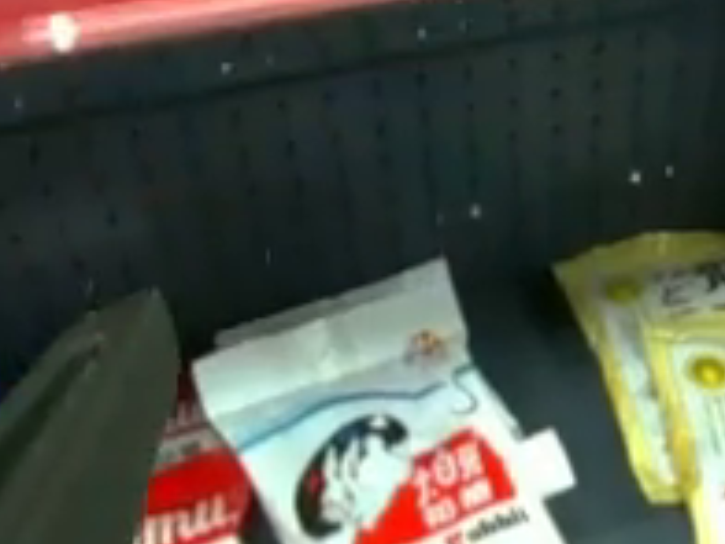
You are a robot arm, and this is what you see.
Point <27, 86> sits 0.611 m from the camera.
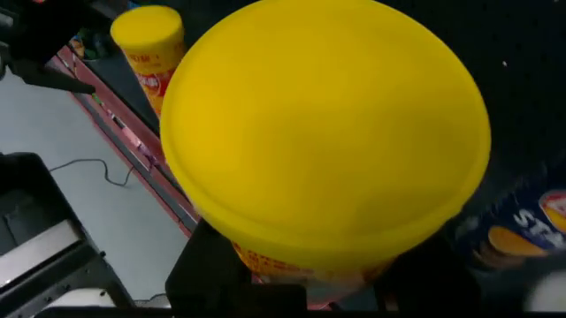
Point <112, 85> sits 0.556 m from the camera.
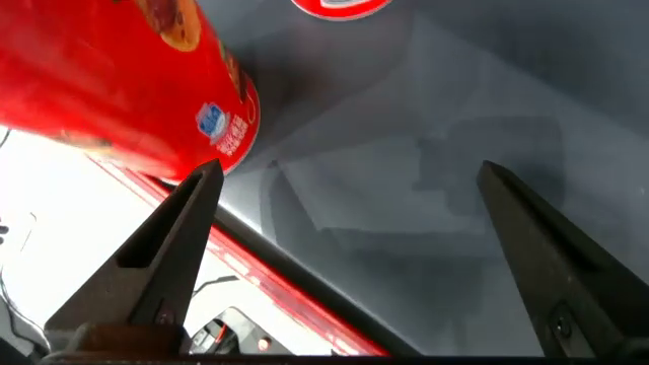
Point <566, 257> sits 0.078 m from the camera.
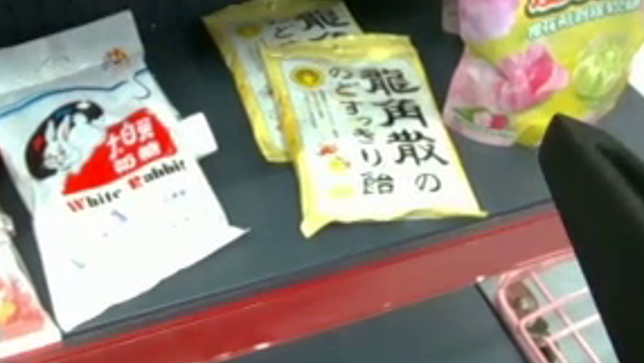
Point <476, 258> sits 0.562 m from the camera.
